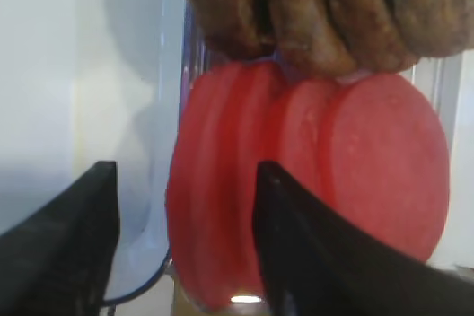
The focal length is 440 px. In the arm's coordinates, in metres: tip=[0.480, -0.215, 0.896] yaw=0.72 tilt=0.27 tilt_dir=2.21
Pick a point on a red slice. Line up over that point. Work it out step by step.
Red slice: pixel (385, 171)
Going straight down, the gripper lands at: (187, 187)
Error right in the image ≈ 0.078 m
Error up in the image ≈ -0.005 m (as if seen from straight overhead; perspective puts the point's pixel above the landing spot)
Image right, in the arm's axes = (cos(yaw), sin(yaw)) = (cos(0.72), sin(0.72)) = (0.752, 0.659)
Image up, in the arm's axes = (-sin(yaw), cos(yaw)) = (-0.659, 0.752)
Move = error right * image right + error up * image up = 0.078 * (0.752, 0.659) + (-0.005) * (-0.659, 0.752) = (0.062, 0.048) m
New position = tip + move = (0.480, -0.215) + (0.062, 0.048) = (0.542, -0.167) m
Length of the move = sqrt(0.062^2 + 0.048^2) = 0.078 m
Lined up already (within 0.02 m)? 0.078 >= 0.02, so no
